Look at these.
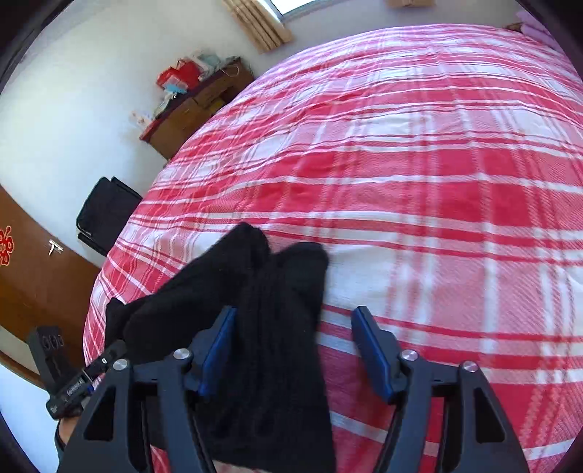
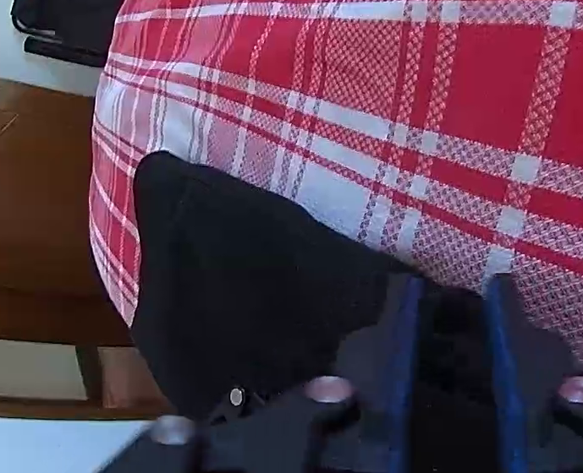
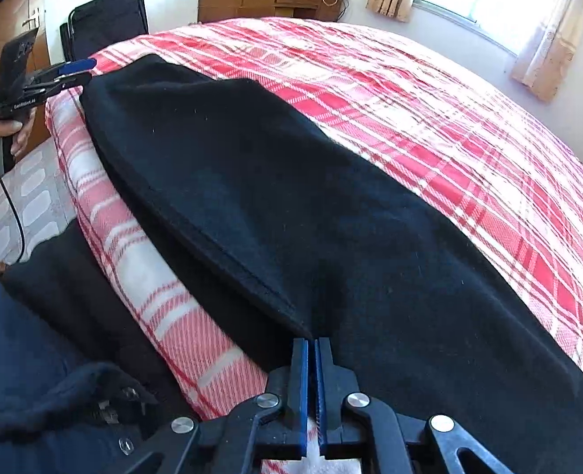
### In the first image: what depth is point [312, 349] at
roughly 117 mm

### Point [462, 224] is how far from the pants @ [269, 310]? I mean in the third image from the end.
roughly 130 mm

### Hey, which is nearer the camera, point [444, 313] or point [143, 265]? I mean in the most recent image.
point [444, 313]

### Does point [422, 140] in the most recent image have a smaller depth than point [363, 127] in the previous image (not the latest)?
no

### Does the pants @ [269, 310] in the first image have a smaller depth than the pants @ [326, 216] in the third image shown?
yes

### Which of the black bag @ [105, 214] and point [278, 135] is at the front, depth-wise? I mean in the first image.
point [278, 135]

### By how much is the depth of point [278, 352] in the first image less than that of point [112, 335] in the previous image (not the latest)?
2023 mm

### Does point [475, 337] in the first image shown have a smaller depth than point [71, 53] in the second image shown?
yes

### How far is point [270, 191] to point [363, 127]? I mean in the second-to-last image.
roughly 48 mm

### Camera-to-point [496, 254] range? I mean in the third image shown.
roughly 181 mm

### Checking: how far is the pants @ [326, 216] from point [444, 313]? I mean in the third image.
roughly 90 mm

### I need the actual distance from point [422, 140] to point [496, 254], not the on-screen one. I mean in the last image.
roughly 161 mm

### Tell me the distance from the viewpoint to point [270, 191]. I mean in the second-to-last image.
roughly 201 mm

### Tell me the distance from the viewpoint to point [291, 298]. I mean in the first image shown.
roughly 138 mm

